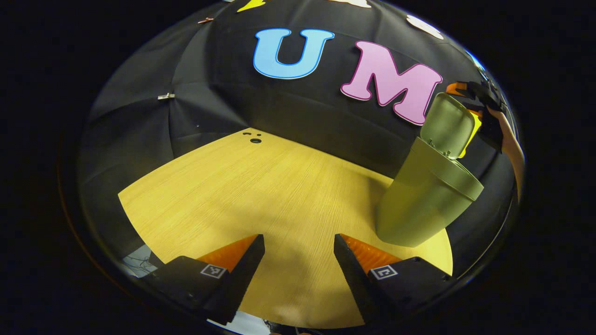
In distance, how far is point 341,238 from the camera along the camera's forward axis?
13.6 centimetres

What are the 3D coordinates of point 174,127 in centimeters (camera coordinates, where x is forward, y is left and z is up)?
(58.1, 68.5, 27.9)

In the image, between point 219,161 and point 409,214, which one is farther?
point 219,161

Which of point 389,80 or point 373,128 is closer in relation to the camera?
point 389,80

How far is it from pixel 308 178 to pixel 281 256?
1.044 feet

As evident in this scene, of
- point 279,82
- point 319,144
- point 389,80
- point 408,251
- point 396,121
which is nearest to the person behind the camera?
point 408,251

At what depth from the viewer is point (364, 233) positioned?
355 mm

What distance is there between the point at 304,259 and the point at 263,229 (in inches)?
4.63

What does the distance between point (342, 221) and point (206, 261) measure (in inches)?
14.44

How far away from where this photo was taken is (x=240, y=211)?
0.329m

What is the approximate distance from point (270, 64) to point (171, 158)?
79.2cm

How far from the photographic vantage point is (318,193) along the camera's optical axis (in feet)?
1.517

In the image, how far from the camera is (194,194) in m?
0.324

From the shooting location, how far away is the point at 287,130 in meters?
0.662

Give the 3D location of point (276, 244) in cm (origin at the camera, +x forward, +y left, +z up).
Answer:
(28.2, 4.7, -17.6)

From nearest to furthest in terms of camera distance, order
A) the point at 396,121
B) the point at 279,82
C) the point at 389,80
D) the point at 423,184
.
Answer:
1. the point at 423,184
2. the point at 389,80
3. the point at 396,121
4. the point at 279,82

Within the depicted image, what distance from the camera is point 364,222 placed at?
39.3 centimetres

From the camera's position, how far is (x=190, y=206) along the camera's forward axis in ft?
0.947

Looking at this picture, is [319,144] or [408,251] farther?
[319,144]

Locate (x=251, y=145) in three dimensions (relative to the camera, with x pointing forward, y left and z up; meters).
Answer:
(0.622, 0.204, 0.130)

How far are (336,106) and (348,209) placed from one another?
42.2 centimetres

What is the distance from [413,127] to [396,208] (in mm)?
369

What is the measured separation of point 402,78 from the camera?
0.328 m
